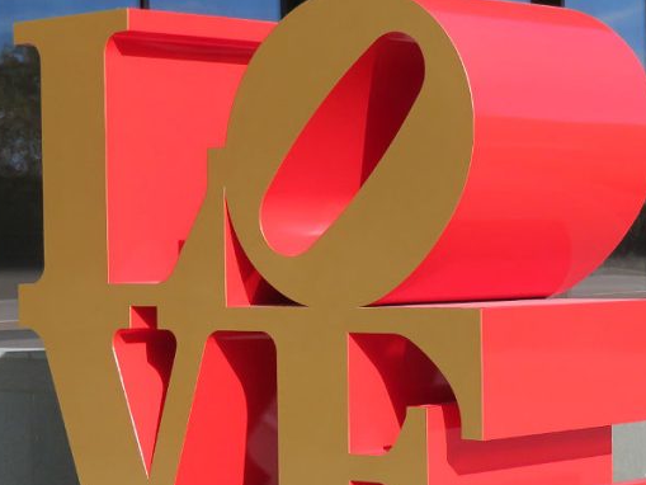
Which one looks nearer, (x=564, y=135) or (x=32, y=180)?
(x=564, y=135)

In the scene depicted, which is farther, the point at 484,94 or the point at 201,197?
the point at 201,197

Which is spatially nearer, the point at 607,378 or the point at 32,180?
the point at 607,378

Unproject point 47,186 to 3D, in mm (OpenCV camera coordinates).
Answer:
(-1344, -277, 8641)

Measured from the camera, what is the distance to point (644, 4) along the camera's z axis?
24.3 metres

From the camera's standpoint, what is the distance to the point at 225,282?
7.91 metres

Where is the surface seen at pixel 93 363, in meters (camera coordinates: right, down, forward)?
(-1.10, 0.58, 8.44)

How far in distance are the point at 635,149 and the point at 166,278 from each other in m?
2.20

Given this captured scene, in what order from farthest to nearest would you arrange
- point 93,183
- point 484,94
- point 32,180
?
point 32,180
point 93,183
point 484,94

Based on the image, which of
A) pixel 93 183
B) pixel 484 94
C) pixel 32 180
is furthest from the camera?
pixel 32 180

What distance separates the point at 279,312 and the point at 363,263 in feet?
1.67

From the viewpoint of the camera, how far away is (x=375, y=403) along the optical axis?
7.56m

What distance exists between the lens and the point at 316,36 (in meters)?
7.60

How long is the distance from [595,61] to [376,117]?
98 centimetres

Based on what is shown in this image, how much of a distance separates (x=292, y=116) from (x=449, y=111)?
34.5 inches

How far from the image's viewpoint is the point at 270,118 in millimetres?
7751

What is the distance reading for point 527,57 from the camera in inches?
289

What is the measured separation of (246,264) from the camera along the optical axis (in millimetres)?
8025

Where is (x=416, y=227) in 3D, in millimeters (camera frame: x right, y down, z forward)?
(376, -58, 7181)

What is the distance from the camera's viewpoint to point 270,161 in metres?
7.75

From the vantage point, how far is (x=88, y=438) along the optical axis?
27.9 feet

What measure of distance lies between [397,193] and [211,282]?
1.14 meters

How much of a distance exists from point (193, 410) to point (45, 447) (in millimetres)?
3245
